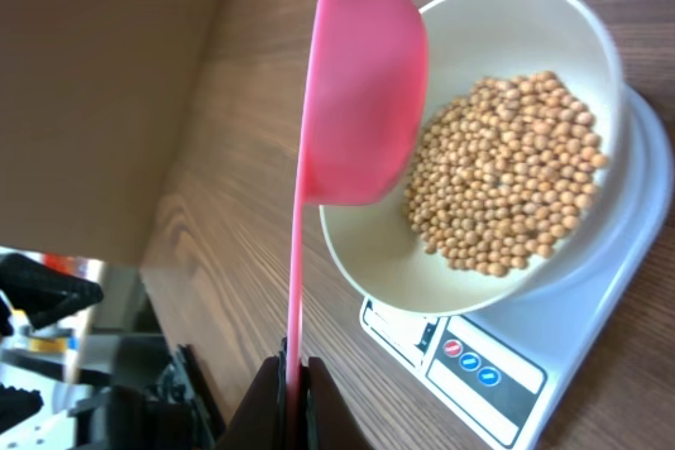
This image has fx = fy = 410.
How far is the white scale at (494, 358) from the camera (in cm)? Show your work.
Real size ≈ 17.4 cm
Edges: (430, 389), (670, 198)
Size in pixels = √((670 − 430)² + (389 − 198)²) = 307 px
Distance = focal length × real size / size in pixels = 410 × 17.4 / 307 = 23.2 cm
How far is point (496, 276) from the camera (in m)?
0.222
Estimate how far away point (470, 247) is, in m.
0.233
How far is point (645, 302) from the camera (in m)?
0.205
